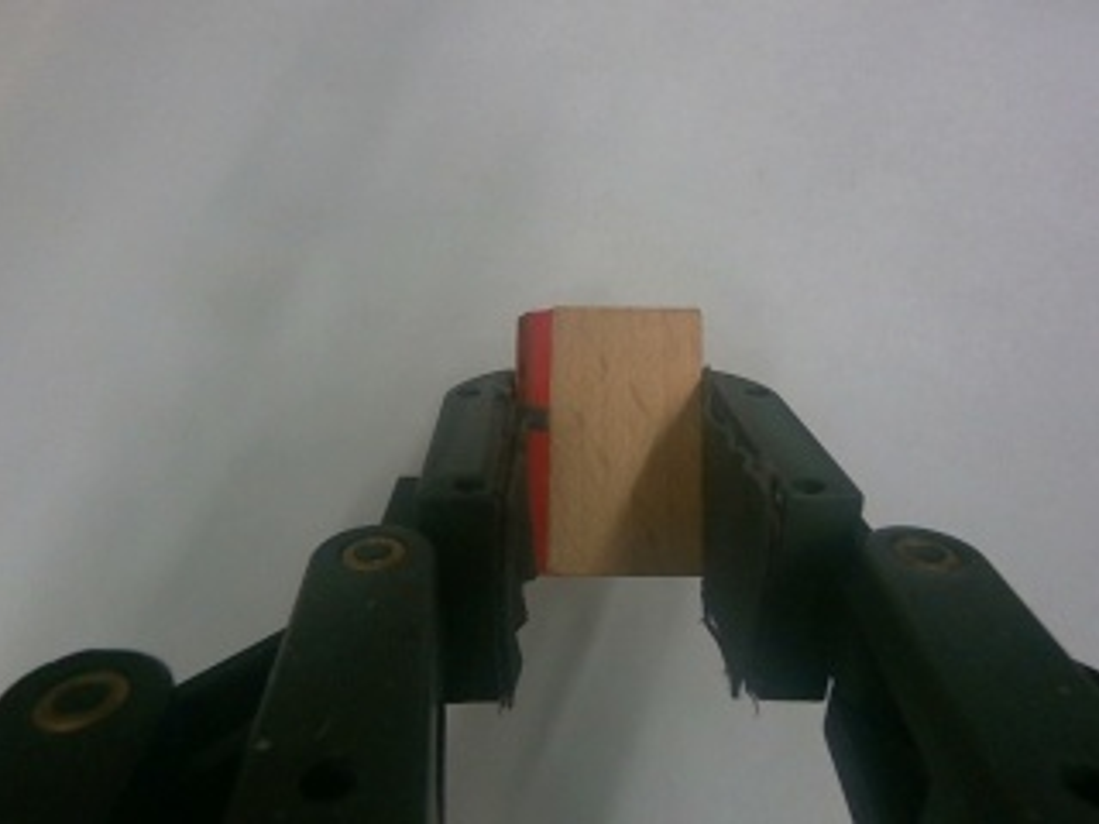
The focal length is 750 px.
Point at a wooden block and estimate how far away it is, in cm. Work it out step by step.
Position in the image: (623, 420)
Opposite edges: (617, 576), (622, 311)
Size in the image = √((622 - 617)² + (576 - 311)²) = 265 px
Physical size ≈ 3.0 cm
Depth = focal length × physical size / size in the image = 750 × 3.0 / 265 = 8.5 cm
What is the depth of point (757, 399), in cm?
8.8
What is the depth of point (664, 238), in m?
0.151
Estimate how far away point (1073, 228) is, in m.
0.150
